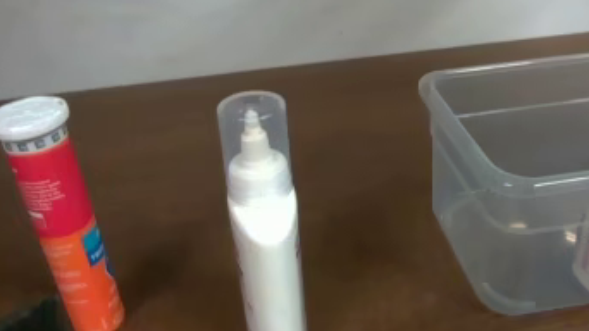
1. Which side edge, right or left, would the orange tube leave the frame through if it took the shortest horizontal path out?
left
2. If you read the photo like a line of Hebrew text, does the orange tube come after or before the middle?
after
